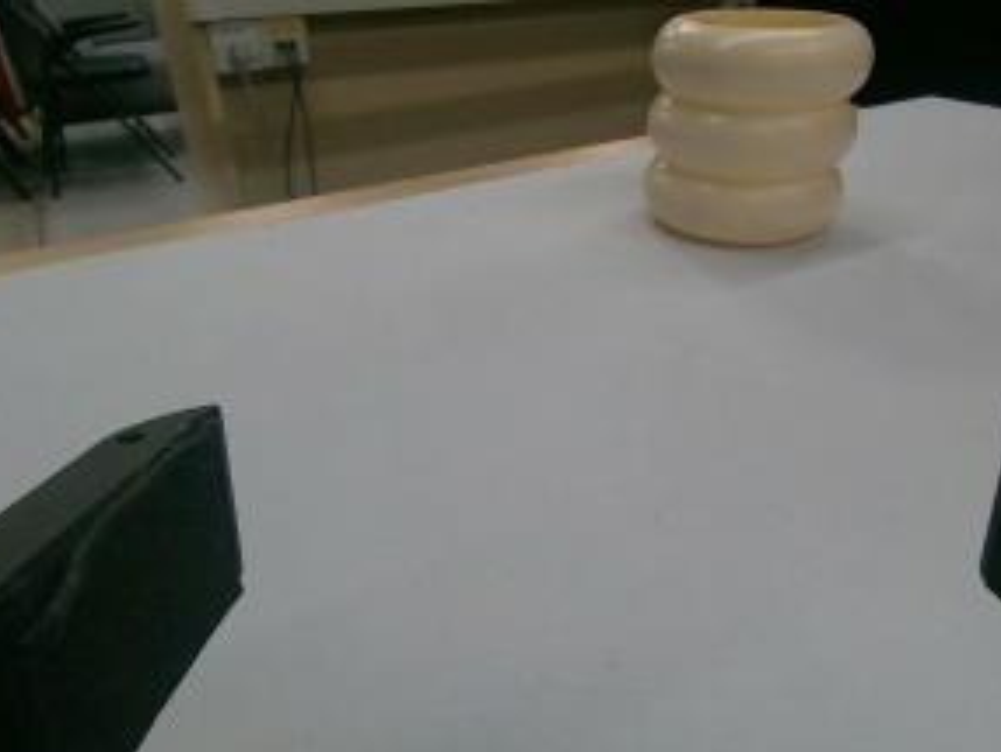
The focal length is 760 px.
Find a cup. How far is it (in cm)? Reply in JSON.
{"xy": [757, 124], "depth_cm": 34.8}
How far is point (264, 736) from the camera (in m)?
0.157
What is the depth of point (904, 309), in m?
0.322
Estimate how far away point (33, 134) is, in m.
3.267
